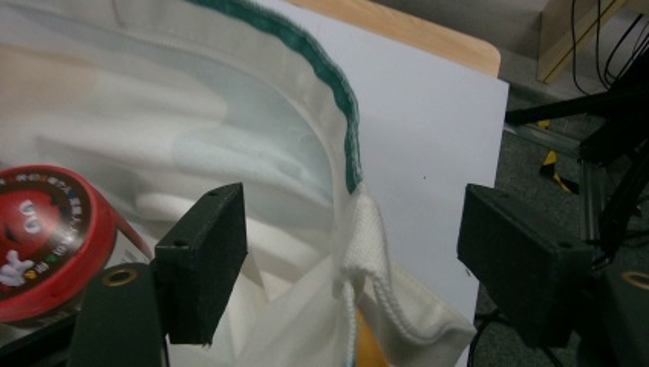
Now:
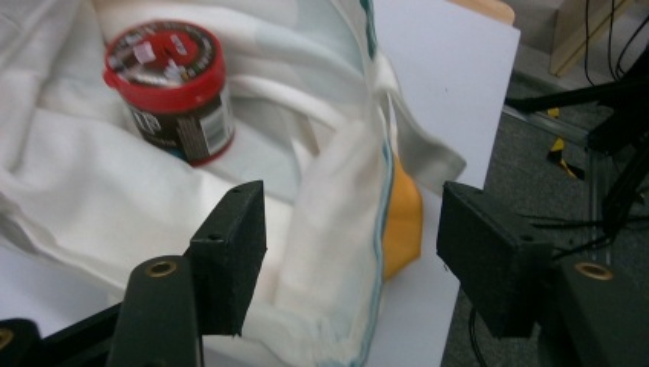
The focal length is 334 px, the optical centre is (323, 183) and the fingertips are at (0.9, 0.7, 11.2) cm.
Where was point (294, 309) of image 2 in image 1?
out of view
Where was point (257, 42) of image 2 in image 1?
[176, 163]
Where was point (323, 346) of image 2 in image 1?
out of view
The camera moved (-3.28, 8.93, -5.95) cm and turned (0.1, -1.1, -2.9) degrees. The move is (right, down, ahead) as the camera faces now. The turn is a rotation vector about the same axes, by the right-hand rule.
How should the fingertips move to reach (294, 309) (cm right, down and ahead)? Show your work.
Match in image 1: out of view, so can't triangulate
Estimated depth ≈ 16.5 cm
Right of the camera = (x − centre x) × depth / focal length = (294 − 323) × 16.5 / 334 = -1.4 cm
Down from the camera = (y − centre y) × depth / focal length = (309 − 183) × 16.5 / 334 = 6.2 cm
Offset = (right, down, depth) − fingertips = (-1.4, 6.2, 16.5) − (0.9, 0.7, 11.2) = (-2.3, 5.5, 5.3) cm
Between the fingers? no
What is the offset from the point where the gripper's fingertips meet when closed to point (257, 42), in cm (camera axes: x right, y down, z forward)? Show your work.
Match in image 1: (176, 163)
Lens distortion: small
Without the rotation = (176, 163) rotated by (-0.1, 1.1, 2.9) degrees = (185, 157)
Shift in y = 157 − 42 = 115 px
Pixels from centre = 157 − 183 = -26 px
Depth = (focal length × move down − pixels from centre × move ahead) / shift = (334 × 8.93 − (-26) × (-5.95)) / 115 = (2982.62 − 154.7) / 115 = 2827.92 / 115 = 24.6 cm
Right of the camera = (x − centre x) × depth / focal length = (257 − 323) × 24.6 / 334 = -4.9 cm
Down from the camera = (y − centre y) × depth / focal length = (42 − 183) × 24.6 / 334 = -10.4 cm
Offset = (right, down, depth) − fingertips = (-4.9, -10.4, 24.6) − (0.9, 0.7, 11.2) = (-5.8, -11.1, 13.4) cm
Between the fingers? no
